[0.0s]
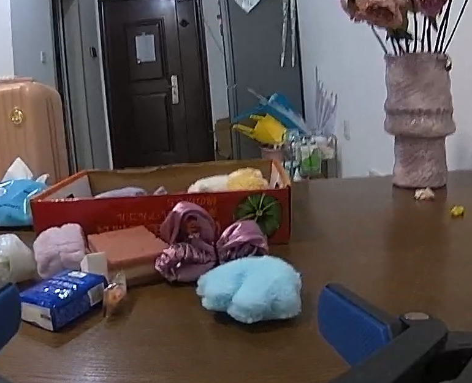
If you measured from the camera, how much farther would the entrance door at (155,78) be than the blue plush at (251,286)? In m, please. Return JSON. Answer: {"result_m": 4.54}
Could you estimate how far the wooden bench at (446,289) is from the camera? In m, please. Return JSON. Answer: {"result_m": 0.39}
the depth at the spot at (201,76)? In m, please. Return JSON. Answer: {"result_m": 4.93}
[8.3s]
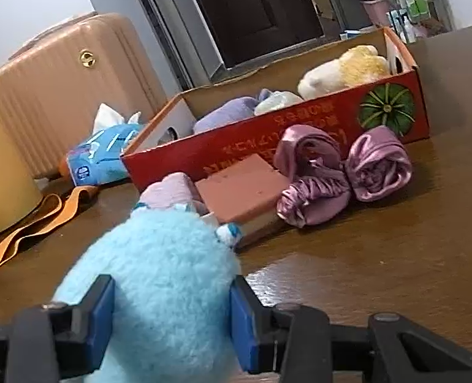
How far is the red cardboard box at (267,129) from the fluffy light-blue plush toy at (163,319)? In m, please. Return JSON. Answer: {"result_m": 0.34}
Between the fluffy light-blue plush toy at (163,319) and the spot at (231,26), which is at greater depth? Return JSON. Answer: {"result": "spot at (231,26)"}
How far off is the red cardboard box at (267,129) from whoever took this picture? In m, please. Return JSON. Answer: {"result_m": 0.44}
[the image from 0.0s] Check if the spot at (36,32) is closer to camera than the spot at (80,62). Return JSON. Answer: {"result": true}
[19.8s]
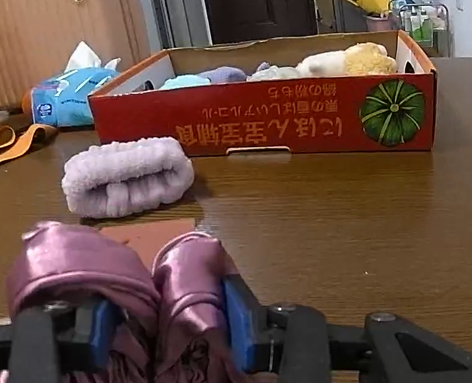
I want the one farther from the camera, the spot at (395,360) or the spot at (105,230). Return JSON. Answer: {"result": "spot at (105,230)"}
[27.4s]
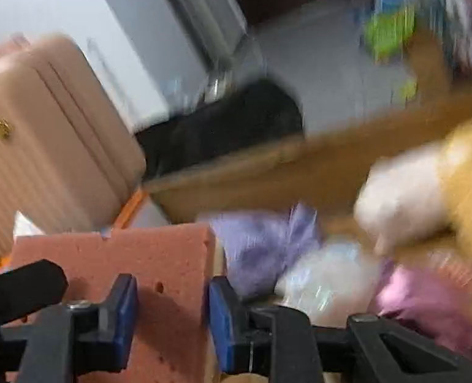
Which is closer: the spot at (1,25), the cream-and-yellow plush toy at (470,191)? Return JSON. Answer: {"result": "cream-and-yellow plush toy at (470,191)"}
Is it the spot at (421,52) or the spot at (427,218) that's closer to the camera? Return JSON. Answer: {"result": "spot at (427,218)"}
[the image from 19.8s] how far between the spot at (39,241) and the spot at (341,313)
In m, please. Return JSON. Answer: {"result_m": 0.16}
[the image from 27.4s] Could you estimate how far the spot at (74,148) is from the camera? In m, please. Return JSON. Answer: {"result_m": 0.45}
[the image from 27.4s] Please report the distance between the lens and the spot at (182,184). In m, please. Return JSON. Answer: {"result_m": 0.39}
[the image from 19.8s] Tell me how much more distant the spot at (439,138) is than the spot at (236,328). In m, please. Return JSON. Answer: {"result_m": 0.30}
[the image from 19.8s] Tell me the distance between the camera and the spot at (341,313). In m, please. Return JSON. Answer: {"result_m": 0.23}
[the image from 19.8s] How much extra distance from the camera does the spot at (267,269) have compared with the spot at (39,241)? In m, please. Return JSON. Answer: {"result_m": 0.15}
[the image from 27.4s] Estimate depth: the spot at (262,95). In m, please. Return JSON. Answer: {"result_m": 1.07}
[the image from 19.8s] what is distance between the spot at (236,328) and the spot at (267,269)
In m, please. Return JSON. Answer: {"result_m": 0.16}
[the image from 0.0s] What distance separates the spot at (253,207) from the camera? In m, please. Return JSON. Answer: {"result_m": 0.53}
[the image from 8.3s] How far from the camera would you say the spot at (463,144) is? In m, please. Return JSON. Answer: {"result_m": 0.38}
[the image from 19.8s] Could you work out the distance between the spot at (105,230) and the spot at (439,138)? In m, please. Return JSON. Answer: {"result_m": 0.31}
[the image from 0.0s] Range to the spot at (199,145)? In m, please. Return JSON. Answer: {"result_m": 5.08}
